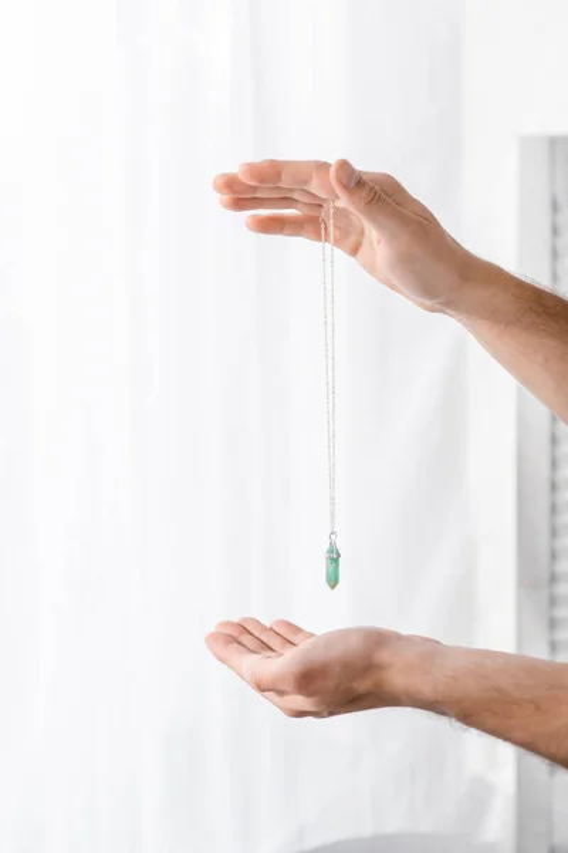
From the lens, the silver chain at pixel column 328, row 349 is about 126.0 cm away.
